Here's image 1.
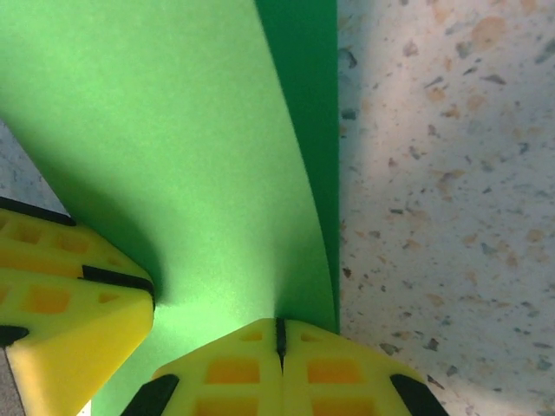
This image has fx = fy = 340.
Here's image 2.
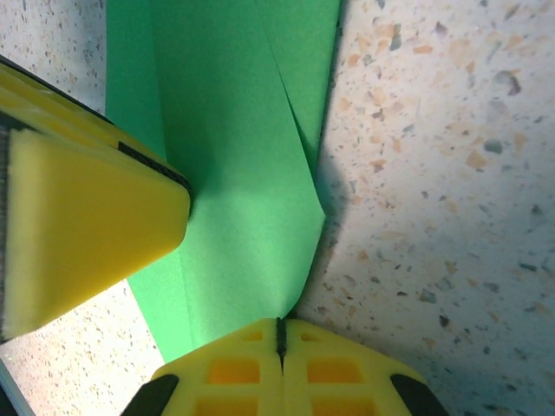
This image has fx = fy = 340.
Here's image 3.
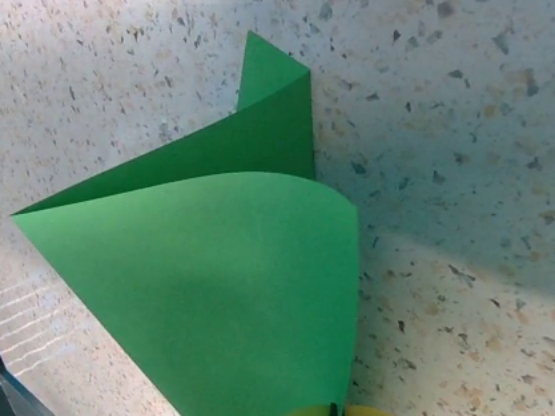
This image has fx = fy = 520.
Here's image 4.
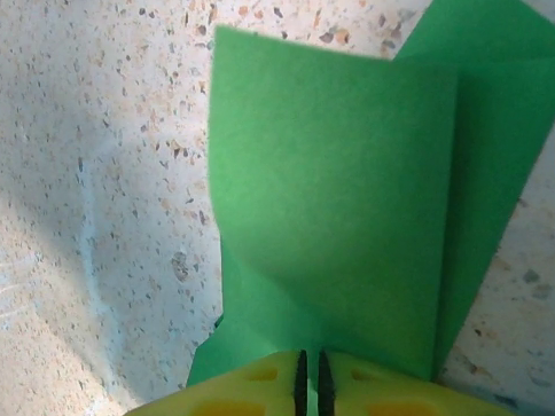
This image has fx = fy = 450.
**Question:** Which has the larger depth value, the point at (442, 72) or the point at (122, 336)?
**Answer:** the point at (122, 336)

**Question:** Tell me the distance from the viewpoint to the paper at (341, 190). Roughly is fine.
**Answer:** 74 mm

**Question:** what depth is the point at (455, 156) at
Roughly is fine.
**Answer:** 64 mm

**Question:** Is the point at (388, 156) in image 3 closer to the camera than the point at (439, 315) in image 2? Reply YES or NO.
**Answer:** NO

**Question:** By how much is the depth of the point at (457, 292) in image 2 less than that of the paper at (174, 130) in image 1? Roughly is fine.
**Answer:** 20 mm

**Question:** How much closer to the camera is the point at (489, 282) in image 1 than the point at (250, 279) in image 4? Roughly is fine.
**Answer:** 34 mm

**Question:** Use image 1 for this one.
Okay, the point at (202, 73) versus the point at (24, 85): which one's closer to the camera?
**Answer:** the point at (202, 73)

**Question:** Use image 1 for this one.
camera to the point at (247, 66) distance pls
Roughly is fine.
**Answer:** 72 mm

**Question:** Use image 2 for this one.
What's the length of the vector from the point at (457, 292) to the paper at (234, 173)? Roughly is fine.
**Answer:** 59 mm

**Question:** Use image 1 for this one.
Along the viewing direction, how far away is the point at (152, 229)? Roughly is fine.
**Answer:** 104 mm

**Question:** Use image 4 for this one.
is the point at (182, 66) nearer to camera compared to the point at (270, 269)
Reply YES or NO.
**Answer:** NO

